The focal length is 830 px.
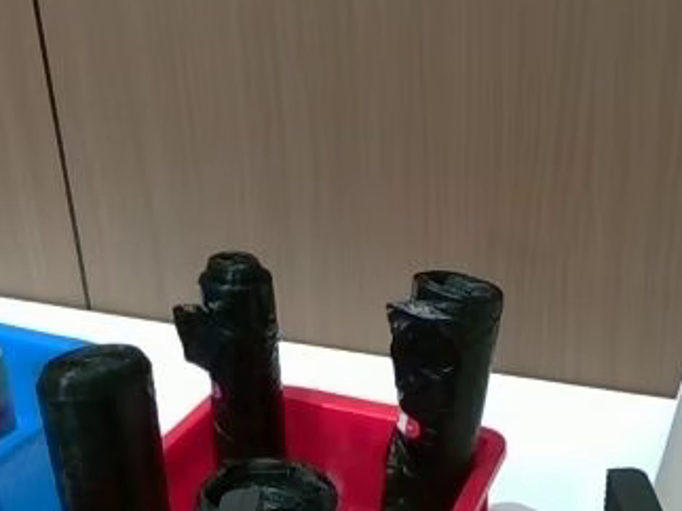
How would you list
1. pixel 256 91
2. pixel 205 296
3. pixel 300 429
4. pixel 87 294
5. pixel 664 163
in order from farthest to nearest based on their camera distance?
pixel 87 294
pixel 256 91
pixel 664 163
pixel 300 429
pixel 205 296

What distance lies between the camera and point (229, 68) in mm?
646

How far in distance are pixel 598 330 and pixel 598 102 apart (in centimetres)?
17.2

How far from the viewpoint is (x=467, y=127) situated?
1.932ft

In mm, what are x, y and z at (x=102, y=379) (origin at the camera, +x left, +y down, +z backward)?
(94, 49, -340)

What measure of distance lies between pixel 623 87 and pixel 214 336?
1.020 feet

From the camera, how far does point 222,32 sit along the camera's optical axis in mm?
636

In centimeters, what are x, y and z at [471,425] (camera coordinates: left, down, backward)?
(-6.6, 8.5, -41.3)

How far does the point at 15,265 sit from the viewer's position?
80.7cm

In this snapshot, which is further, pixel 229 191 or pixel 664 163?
pixel 229 191

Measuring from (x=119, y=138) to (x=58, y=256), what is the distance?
0.144m

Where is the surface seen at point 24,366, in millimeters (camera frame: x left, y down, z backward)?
(214, 75, -587)

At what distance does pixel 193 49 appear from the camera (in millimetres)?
652

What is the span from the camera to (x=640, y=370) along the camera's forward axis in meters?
0.606

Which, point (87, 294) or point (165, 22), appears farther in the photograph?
point (87, 294)

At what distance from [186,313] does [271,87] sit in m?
0.249

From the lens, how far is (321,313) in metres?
0.696

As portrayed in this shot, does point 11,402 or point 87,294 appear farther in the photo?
point 87,294

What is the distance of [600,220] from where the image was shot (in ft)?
1.890

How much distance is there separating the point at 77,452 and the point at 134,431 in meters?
0.023

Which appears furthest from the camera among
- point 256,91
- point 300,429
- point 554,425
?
point 256,91

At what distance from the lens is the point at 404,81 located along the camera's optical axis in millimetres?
594

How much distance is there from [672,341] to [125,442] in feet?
1.335
